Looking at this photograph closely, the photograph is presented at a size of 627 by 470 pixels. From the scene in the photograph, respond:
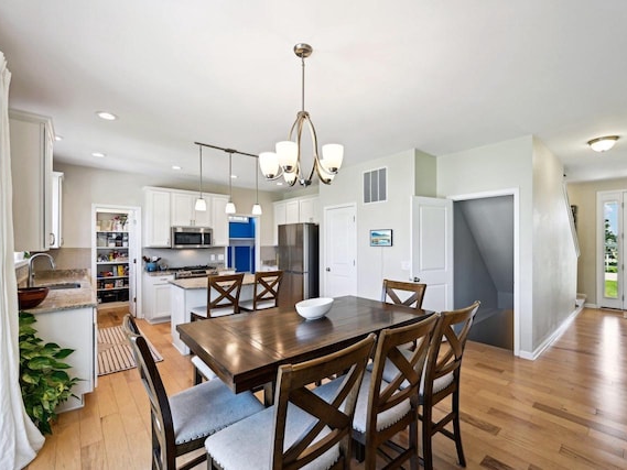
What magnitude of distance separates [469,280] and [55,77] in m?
5.53

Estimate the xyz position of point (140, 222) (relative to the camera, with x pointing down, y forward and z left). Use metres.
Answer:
(-0.22, 5.52, 3.11)

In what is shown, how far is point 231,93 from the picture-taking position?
253cm

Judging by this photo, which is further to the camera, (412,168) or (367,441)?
(412,168)

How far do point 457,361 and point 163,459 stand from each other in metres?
1.60

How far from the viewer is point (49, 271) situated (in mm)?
4889

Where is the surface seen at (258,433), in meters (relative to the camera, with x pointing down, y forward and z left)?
(0.84, 1.29, 0.23)

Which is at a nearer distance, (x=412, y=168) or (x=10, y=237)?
(x=10, y=237)

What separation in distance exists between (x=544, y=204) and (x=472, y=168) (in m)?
0.99

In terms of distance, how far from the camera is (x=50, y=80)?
2401 millimetres

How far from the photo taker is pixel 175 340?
396cm

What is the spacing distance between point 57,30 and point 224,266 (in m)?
4.88

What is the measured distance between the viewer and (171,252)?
5.85 metres

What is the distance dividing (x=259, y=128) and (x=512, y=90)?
93.9 inches

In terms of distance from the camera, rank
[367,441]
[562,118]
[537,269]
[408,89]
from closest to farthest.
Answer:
[367,441], [408,89], [562,118], [537,269]

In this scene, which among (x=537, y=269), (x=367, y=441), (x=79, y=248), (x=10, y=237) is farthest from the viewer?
(x=79, y=248)

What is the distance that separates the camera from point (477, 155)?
388cm

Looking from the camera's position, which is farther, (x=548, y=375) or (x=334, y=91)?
(x=548, y=375)

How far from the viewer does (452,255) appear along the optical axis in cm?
412

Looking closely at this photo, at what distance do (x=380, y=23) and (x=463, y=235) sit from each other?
150 inches

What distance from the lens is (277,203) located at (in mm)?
7140

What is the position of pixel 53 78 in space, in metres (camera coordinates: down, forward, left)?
(-1.21, 2.37, 2.00)

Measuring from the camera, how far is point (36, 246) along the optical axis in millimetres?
2489
